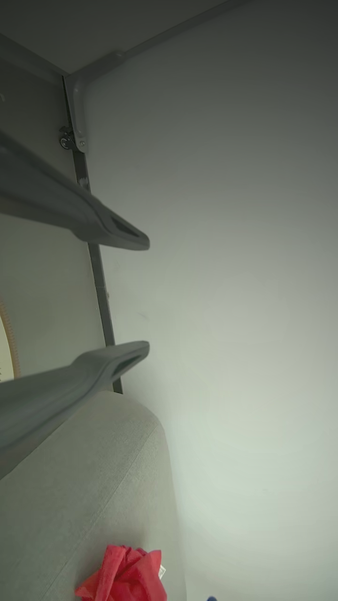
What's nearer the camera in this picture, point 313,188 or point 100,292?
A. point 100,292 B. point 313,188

B

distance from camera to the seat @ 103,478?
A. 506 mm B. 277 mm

A

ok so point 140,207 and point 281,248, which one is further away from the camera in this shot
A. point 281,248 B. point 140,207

B

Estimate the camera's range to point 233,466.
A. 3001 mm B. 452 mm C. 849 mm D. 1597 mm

C

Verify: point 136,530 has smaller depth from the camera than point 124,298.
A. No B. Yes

B

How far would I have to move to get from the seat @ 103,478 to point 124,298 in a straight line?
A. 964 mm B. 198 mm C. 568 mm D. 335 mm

C

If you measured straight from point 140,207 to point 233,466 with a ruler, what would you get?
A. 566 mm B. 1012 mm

B

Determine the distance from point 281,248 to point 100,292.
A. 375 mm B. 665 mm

B

